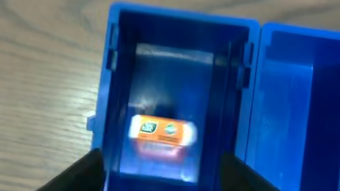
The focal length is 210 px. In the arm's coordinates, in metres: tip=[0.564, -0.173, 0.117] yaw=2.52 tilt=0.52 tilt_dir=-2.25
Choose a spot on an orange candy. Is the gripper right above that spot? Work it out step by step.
Orange candy: at (163, 134)
Where the gripper would land: (155, 133)
Offset right in the image ≈ 0.007 m
Offset up in the image ≈ -0.001 m
Image right, in the arm's axes = (cos(yaw), sin(yaw)) = (cos(2.52), sin(2.52)) = (-0.813, 0.582)
Image up, in the arm's axes = (-sin(yaw), cos(yaw)) = (-0.582, -0.813)
Move = offset right × image right + offset up × image up = 0.007 × (-0.813, 0.582) + (-0.001) × (-0.582, -0.813) = (-0.005, 0.005) m
New position = tip + move = (0.564, -0.173) + (-0.005, 0.005) = (0.559, -0.168) m
Length of the move = √((-0.005)² + 0.005²) = 0.007 m
Lined up (within 0.02 m)? 0.007 < 0.02, so yes
